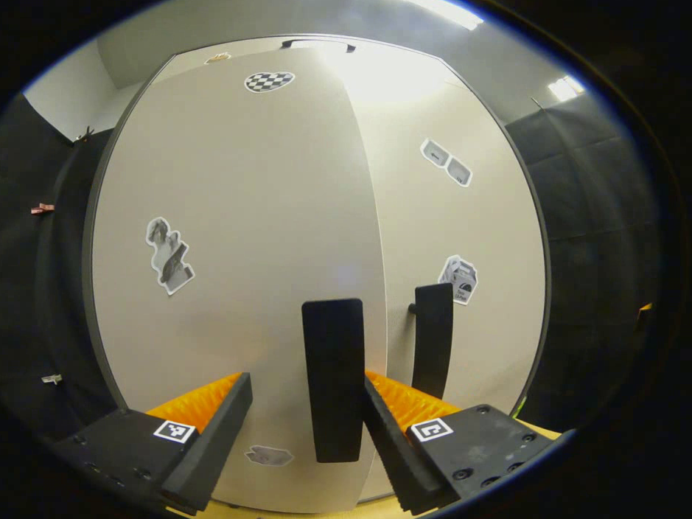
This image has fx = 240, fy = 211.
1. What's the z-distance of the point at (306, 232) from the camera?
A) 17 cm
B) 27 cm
A
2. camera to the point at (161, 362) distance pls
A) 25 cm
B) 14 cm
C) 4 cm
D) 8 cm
B
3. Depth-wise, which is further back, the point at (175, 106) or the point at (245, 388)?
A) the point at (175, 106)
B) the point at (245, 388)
A
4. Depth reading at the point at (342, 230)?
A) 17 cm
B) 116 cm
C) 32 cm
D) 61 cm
A
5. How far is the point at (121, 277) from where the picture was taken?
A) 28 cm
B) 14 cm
B
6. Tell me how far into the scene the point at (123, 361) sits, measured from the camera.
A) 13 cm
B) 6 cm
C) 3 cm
A
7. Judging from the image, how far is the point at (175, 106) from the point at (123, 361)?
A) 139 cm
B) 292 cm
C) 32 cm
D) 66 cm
C
